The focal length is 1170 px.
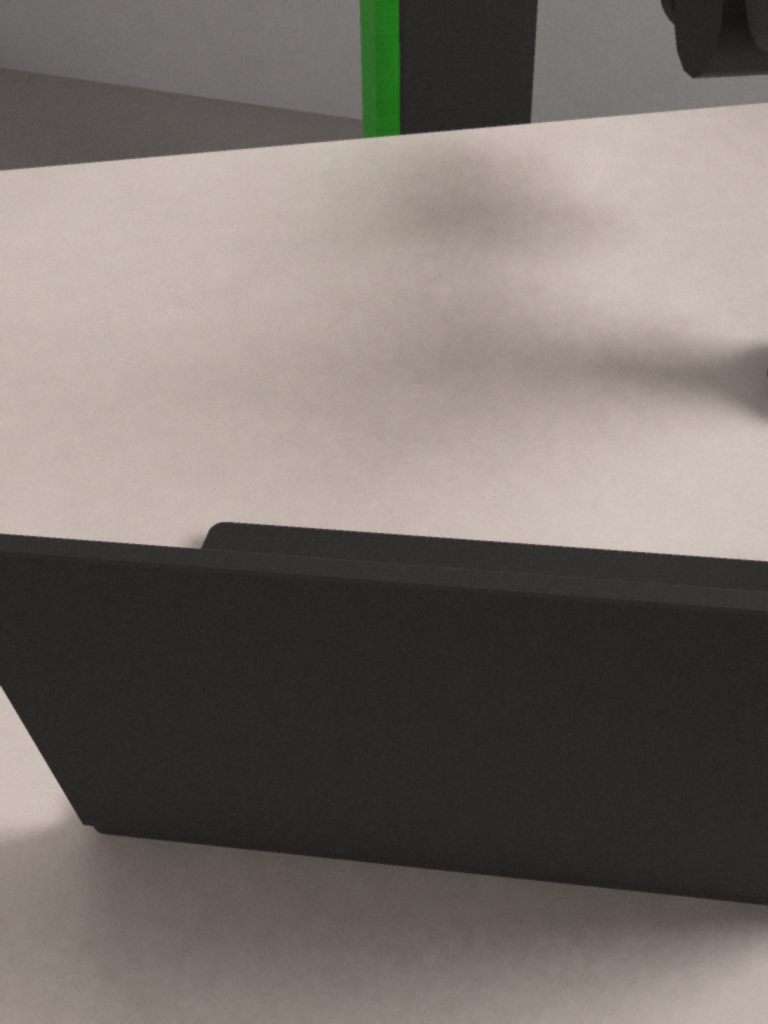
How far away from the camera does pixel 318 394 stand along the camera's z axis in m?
0.788

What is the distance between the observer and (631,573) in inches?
24.00

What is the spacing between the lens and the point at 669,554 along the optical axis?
622 mm

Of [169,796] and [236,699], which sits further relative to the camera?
[169,796]

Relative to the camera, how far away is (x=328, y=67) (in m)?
3.598

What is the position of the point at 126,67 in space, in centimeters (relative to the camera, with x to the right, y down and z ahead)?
(-86.9, -150.1, 393.6)

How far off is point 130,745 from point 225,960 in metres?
0.094

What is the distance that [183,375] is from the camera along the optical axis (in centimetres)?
81.2

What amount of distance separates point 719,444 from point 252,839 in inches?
16.02

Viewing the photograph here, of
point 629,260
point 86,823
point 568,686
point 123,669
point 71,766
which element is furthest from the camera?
point 629,260

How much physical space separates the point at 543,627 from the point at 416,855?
0.176 m

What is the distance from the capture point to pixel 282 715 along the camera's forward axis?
38.9 centimetres

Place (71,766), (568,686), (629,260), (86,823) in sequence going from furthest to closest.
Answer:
1. (629,260)
2. (86,823)
3. (71,766)
4. (568,686)

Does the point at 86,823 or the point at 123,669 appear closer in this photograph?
the point at 123,669

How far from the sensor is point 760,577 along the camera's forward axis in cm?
60.5

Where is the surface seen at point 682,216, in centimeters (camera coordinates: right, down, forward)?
(26.4, -26.1, 103.0)

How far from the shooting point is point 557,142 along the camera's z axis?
46.99 inches

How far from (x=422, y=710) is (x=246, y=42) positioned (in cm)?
367.6

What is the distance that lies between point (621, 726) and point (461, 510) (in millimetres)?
321

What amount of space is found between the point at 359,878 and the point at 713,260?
2.164 feet

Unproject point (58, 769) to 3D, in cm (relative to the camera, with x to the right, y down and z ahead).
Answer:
(-12.5, 9.9, 44.7)

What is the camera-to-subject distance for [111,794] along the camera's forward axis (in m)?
0.459
